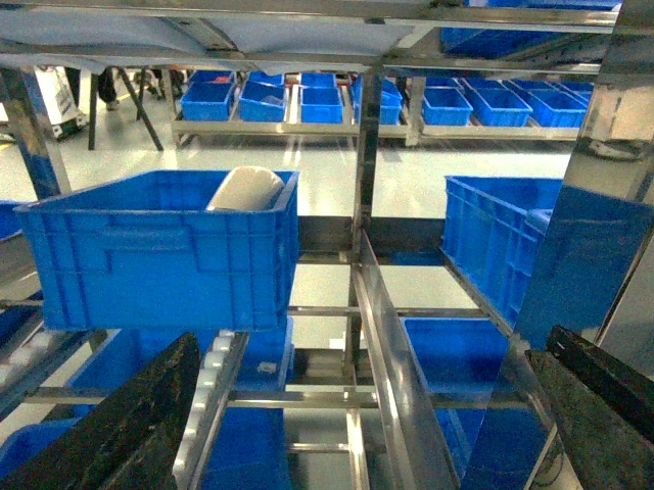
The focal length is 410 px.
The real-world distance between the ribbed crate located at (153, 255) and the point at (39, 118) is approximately fifty-four centimetres.
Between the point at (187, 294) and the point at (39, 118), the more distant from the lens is the point at (39, 118).
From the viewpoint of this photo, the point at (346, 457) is one hundred seven centimetres away.
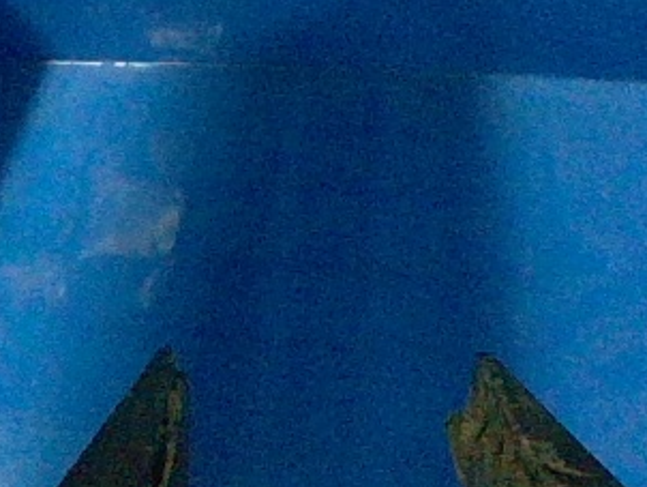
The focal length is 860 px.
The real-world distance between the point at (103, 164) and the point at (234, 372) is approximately eleven centimetres.
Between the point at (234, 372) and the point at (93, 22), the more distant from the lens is the point at (93, 22).
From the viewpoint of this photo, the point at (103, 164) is thirty-three centimetres away.
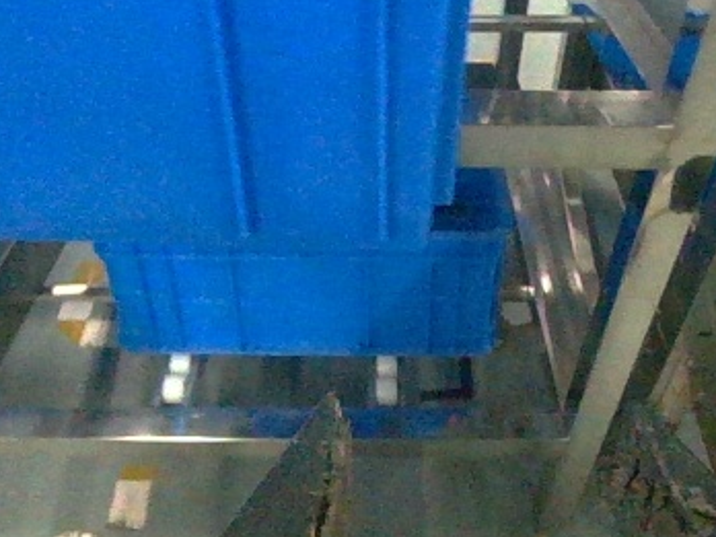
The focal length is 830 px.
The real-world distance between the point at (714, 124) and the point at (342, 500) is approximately fifty-two centimetres.
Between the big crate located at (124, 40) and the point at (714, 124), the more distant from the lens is the point at (714, 124).
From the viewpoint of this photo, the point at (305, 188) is thirty-eight centimetres away.
